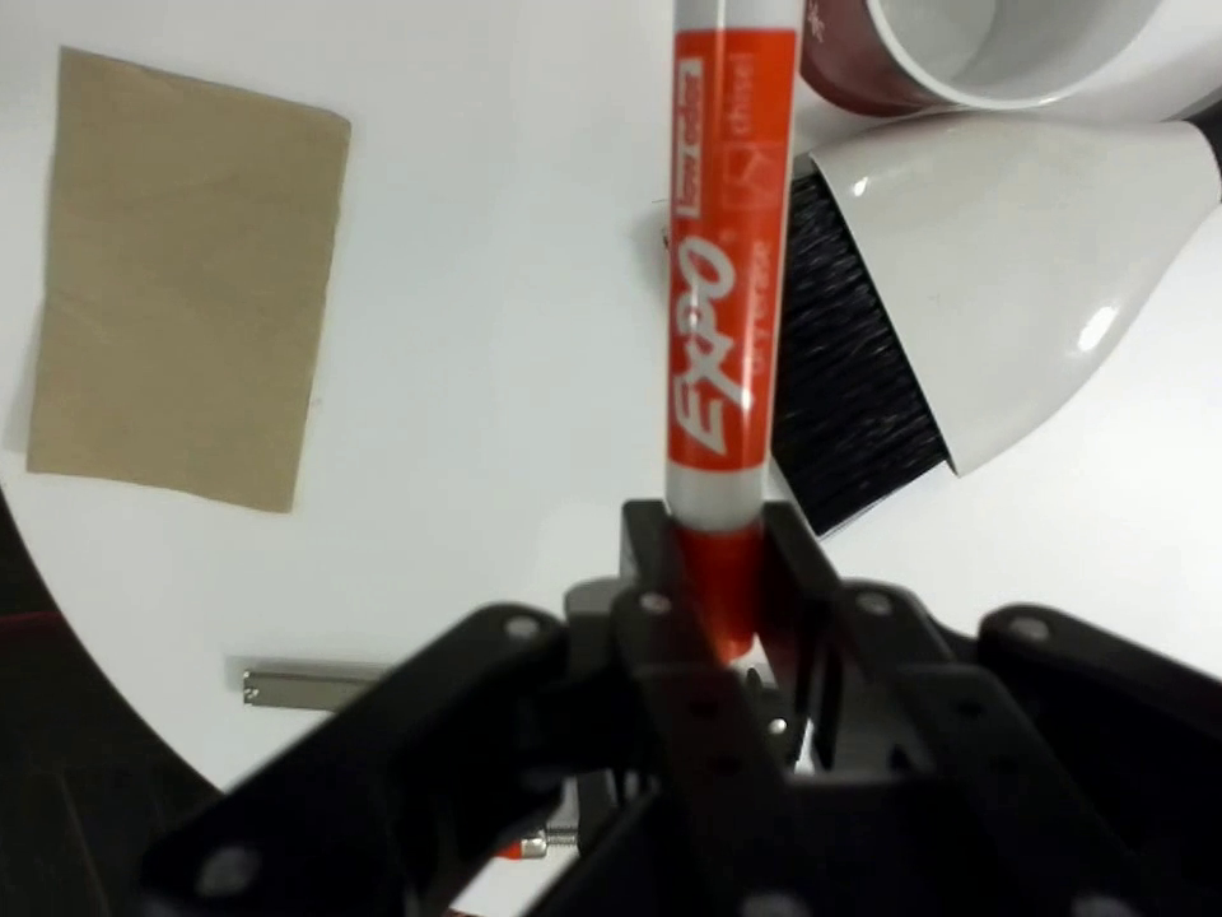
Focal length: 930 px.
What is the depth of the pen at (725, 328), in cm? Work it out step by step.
Physical span ≈ 1.7 cm
Edge pixels: (668, 325), (779, 332)
Apparent span = √((779 − 668)² + (332 − 325)²) = 111 px
Distance from the camera = focal length × physical span ÷ apparent span = 930 × 1.7 ÷ 111 = 14.2 cm
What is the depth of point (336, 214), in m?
0.362
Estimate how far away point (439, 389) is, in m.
0.389
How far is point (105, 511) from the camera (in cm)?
40.0
